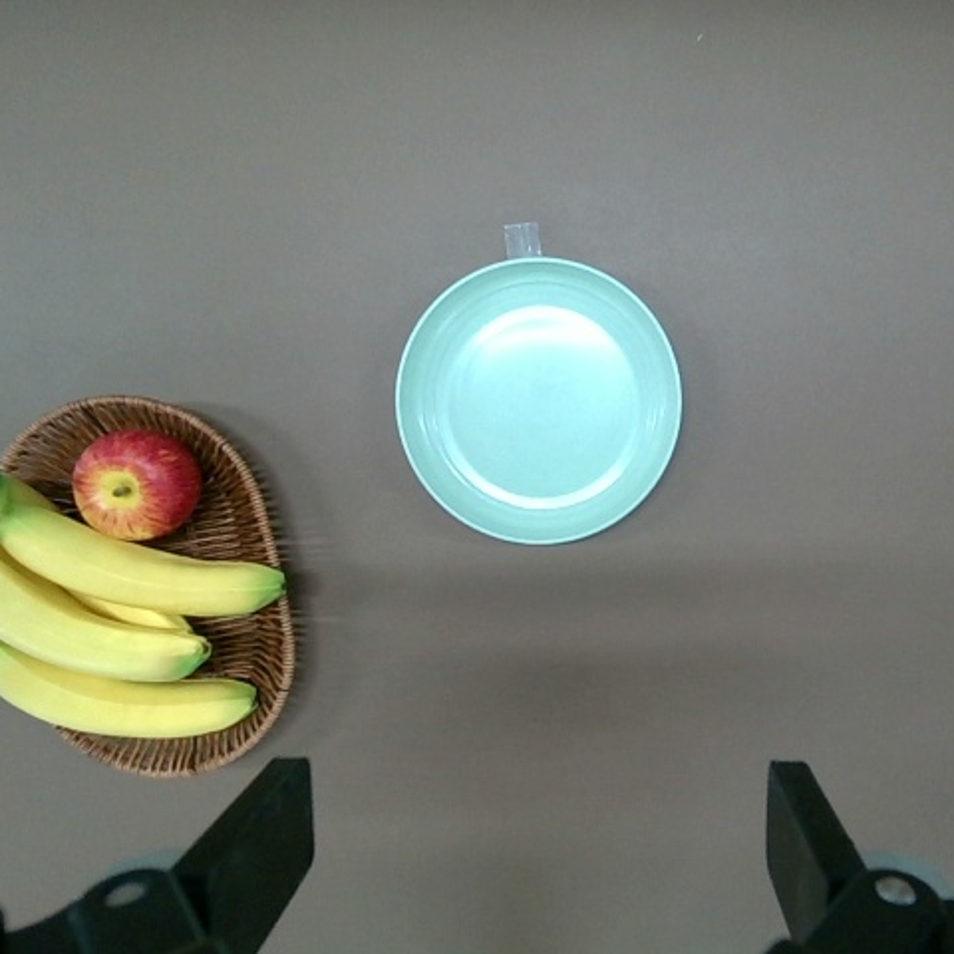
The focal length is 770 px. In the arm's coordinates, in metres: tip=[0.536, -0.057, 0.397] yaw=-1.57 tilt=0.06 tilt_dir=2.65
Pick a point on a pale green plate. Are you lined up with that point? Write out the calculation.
Pale green plate: pixel (539, 400)
Going straight down, the gripper lands at: (592, 494)
Gap right in the picture ≈ -0.037 m
Gap up in the picture ≈ 0.067 m
Picture right, in the arm's axes = (cos(yaw), sin(yaw)) = (cos(-1.57), sin(-1.57)) = (0.001, -1.000)
Picture up, in the arm's axes = (-sin(yaw), cos(yaw)) = (1.000, 0.001)
Move = gap right * picture right + gap up * picture up = -0.037 * (0.001, -1.000) + 0.067 * (1.000, 0.001) = (0.067, 0.037) m
New position = tip + move = (0.536, -0.057) + (0.067, 0.037) = (0.603, -0.020) m
Length of the move = sqrt(0.067^2 + 0.037^2) = 0.077 m
Lined up (within 0.02 m)? 0.077 >= 0.02, so no
